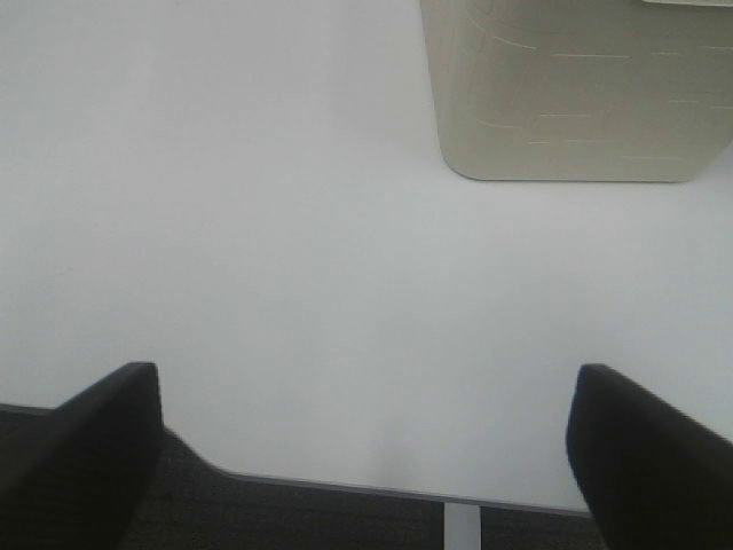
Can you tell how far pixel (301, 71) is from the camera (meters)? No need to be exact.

It's roughly 0.50 m from the lens.

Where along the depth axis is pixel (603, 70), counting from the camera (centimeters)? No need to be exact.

Somewhere near 32 cm.

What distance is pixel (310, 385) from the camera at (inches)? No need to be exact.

Around 14 in.

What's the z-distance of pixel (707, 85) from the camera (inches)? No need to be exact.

Roughly 13 in from the viewpoint.

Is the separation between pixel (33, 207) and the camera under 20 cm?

no

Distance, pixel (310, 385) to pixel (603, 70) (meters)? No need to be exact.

0.25 m

